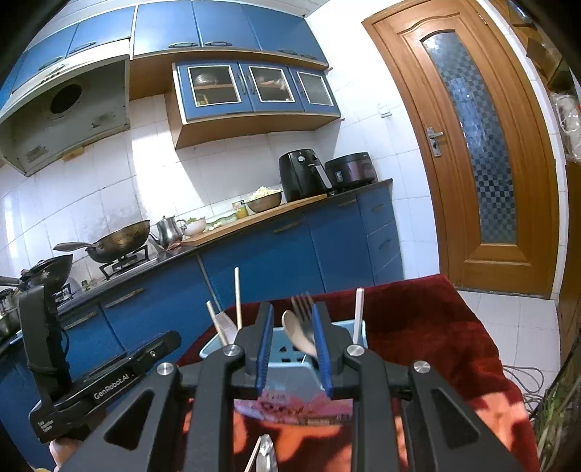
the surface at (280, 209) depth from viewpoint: 83cm
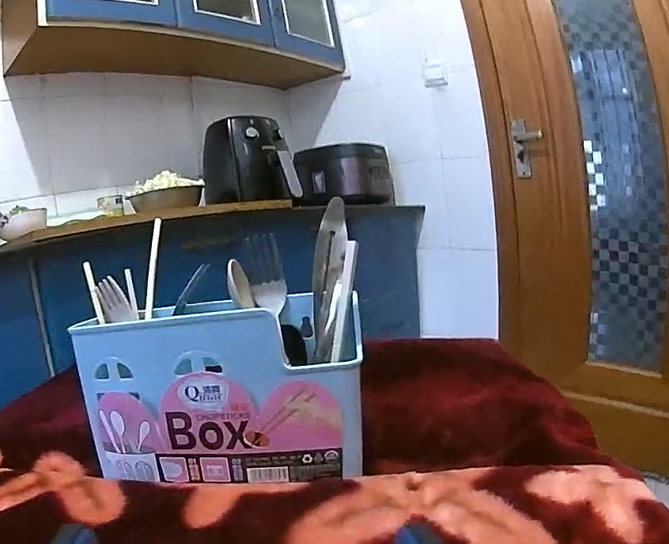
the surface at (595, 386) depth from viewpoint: 132cm
